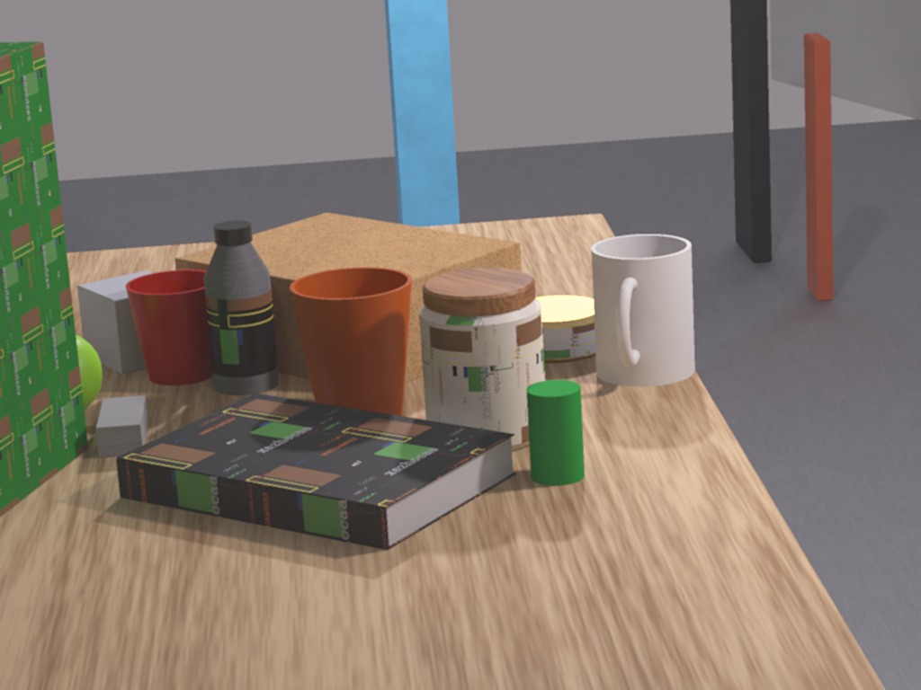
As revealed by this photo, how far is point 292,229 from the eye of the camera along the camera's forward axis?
197.5 centimetres

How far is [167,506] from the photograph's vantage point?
1.565 m

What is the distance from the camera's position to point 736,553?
4.676ft

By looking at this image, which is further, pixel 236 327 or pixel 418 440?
pixel 236 327

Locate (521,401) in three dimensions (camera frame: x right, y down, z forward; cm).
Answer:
(4.3, 4.0, 162.4)

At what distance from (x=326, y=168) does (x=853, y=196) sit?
1482 mm

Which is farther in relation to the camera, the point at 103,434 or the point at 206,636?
the point at 103,434

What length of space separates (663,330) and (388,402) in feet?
0.729

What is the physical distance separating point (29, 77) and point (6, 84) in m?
0.033

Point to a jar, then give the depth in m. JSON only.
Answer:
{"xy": [481, 349], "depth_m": 1.604}

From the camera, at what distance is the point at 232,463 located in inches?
61.22

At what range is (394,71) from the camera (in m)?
3.301

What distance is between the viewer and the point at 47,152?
1.616 m

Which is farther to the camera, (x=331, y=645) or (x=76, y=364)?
(x=76, y=364)

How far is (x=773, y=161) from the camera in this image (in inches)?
234.85

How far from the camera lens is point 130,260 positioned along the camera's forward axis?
223.8 centimetres

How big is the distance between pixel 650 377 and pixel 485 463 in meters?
0.247

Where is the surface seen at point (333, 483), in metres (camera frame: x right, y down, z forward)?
(-0.084, 0.092, 1.504)
